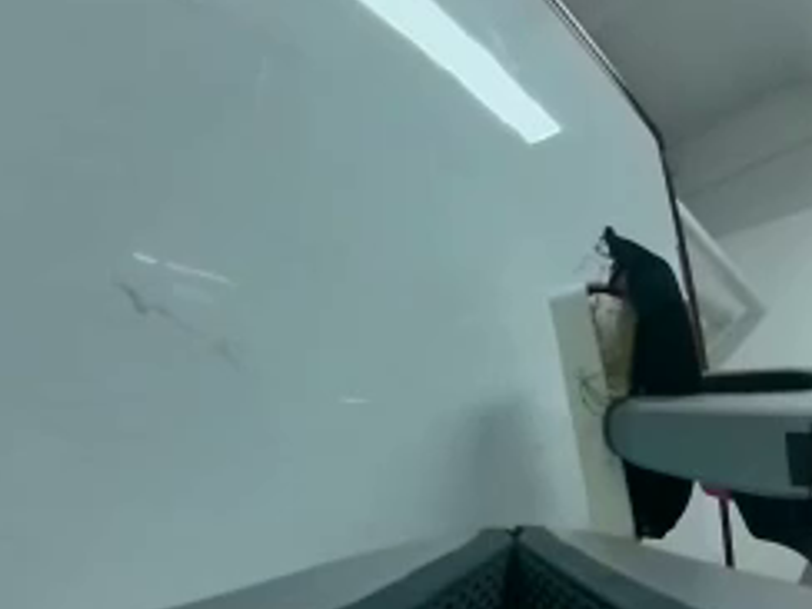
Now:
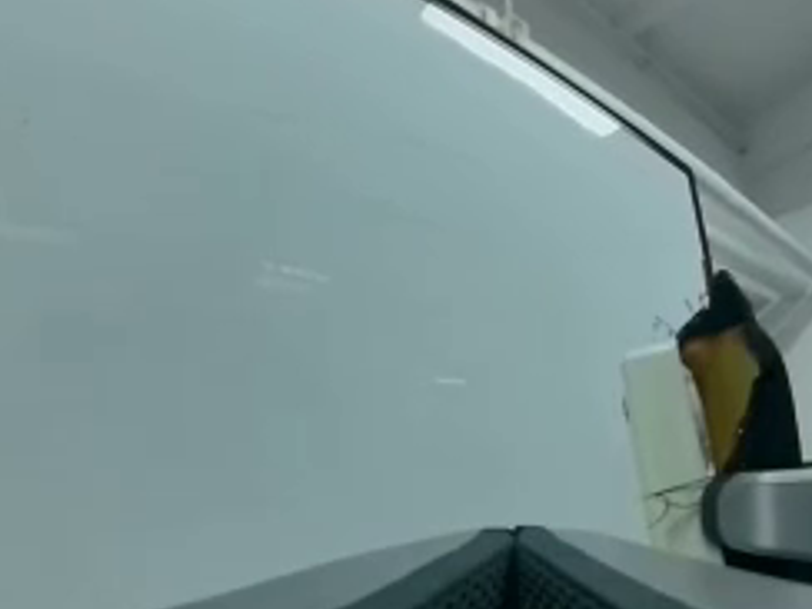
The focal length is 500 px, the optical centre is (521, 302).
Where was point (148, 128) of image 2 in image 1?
out of view
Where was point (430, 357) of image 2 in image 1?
[183, 299]
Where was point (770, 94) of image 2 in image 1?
[702, 117]
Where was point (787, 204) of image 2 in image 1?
[712, 228]
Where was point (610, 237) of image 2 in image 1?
[574, 174]
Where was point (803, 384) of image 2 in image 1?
hidden
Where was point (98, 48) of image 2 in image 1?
out of view
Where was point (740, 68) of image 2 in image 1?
[676, 86]
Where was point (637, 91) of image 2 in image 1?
hidden
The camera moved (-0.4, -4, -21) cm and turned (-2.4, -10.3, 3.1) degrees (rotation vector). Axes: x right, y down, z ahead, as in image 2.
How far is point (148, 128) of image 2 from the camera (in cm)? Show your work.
Match in image 1: out of view, so can't triangulate
Estimated depth ≈ 23.5 cm
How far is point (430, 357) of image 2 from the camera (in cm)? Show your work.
Match in image 1: (183, 299)
Lens distortion: too large to triangulate
Estimated depth ≈ 34.1 cm
